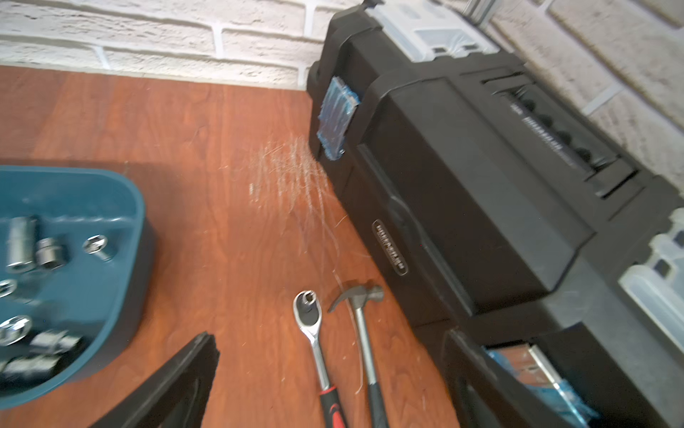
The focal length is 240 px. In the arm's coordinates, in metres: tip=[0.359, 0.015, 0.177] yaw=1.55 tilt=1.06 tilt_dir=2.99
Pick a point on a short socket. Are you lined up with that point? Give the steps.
Short socket: at (48, 248)
Where the gripper would land if it went straight down: (292, 367)
Gap right in the picture ≈ -0.237 m
Gap up in the picture ≈ 0.082 m
Picture right, in the arm's axes = (cos(yaw), sin(yaw)) = (cos(1.55), sin(1.55)) = (0.021, 1.000)
Picture up, in the arm's axes = (-sin(yaw), cos(yaw)) = (-1.000, 0.021)
Move = gap right * picture right + gap up * picture up = -0.237 * (0.021, 1.000) + 0.082 * (-1.000, 0.021) = (-0.087, -0.235) m
Goal = tip + move = (0.359, 0.015) + (-0.087, -0.235) = (0.272, -0.220) m
Distance to move = sqrt((-0.087)^2 + (-0.235)^2) = 0.251 m
Lined up (within 0.02 m)? 0.251 >= 0.02, so no
